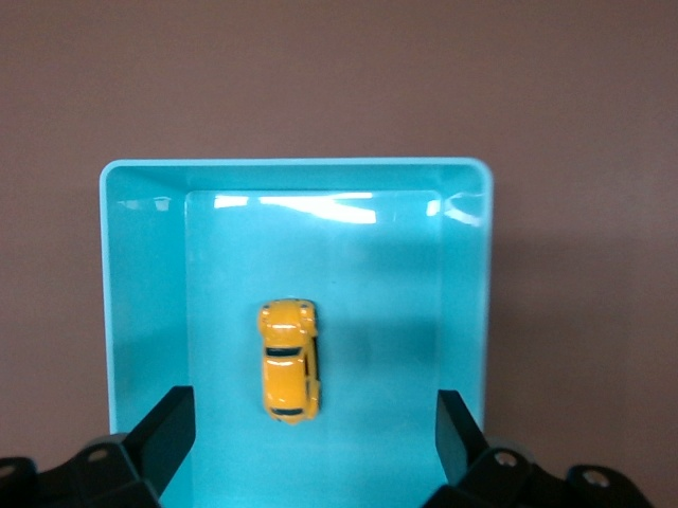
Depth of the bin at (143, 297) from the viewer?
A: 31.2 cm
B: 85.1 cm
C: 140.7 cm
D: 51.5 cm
A: 31.2 cm
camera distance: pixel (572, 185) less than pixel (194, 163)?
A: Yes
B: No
B: No
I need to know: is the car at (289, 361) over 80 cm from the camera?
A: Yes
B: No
B: No
